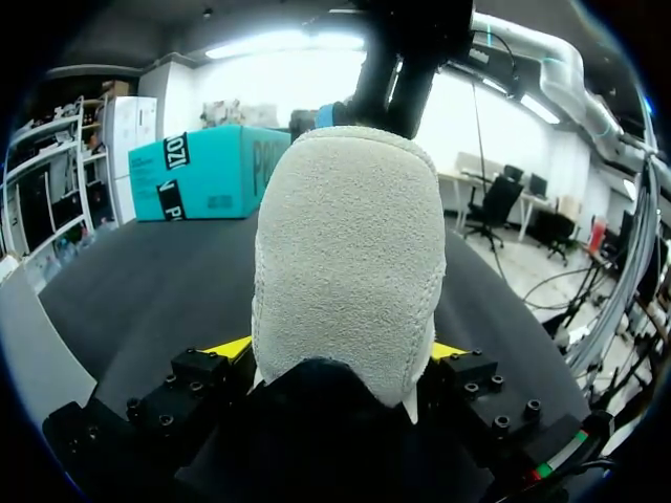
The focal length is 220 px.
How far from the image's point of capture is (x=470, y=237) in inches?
97.90

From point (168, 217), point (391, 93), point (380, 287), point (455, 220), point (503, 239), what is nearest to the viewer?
point (380, 287)

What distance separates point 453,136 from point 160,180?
11.672 ft

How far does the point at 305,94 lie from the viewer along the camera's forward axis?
7.900 ft

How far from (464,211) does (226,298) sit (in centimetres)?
329.0

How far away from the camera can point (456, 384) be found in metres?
0.057

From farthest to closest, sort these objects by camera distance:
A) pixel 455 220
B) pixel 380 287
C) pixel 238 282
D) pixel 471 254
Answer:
pixel 455 220
pixel 471 254
pixel 238 282
pixel 380 287

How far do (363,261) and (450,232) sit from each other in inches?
14.54

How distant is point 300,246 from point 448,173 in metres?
3.056

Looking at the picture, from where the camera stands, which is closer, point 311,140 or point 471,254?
point 311,140

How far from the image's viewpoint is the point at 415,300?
0.063 meters

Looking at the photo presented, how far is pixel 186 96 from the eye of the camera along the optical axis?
7.271ft

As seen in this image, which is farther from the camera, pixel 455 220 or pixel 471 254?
pixel 455 220

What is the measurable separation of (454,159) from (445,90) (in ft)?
3.693

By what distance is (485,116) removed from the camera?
7.796 feet

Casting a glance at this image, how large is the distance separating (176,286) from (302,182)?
0.189m

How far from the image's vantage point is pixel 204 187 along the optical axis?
12.17 inches

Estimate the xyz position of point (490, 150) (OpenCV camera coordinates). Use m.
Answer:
(2.517, -1.744, 2.650)

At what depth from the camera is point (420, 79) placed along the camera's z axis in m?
0.088

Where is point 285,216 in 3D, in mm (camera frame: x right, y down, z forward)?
(-15, -13, 66)

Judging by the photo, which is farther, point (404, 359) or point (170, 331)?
point (170, 331)

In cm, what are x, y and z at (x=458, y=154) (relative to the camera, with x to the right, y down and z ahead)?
(189.2, -158.1, 276.5)

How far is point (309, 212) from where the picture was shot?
0.065m
